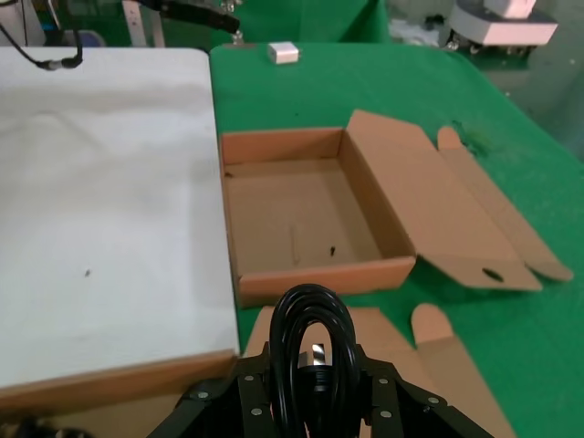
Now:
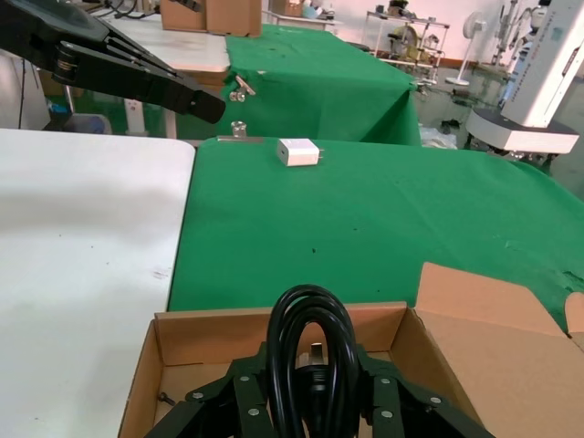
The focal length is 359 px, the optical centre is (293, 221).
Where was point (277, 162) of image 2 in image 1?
[268, 61]
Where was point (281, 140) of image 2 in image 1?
[270, 45]
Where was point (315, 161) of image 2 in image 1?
[296, 59]
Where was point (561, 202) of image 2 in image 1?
[471, 80]
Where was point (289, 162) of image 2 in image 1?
[277, 61]
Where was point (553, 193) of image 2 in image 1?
[468, 74]
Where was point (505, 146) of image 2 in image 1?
[485, 40]
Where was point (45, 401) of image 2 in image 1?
[174, 177]
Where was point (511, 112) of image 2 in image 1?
[493, 3]
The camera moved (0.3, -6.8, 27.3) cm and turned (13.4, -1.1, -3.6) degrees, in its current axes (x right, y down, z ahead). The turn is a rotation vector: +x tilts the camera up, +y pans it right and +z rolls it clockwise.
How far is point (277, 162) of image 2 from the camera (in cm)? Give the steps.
In image 1: (268, 61)
Lens distortion: small
With the camera's turn undone = (268, 61) rotated by (-13.4, 1.1, 3.6) degrees = (283, 153)
Parallax in y = 153 − 162 = -9 px, too small to triangulate
Depth ≈ 55.5 cm
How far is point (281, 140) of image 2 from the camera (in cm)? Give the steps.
In image 1: (270, 45)
Lens distortion: small
With the camera's turn undone = (270, 45) rotated by (-13.4, 1.1, 3.6) degrees = (286, 139)
Parallax in x = 286 − 281 = 5 px, too small to triangulate
Depth ≈ 55.9 cm
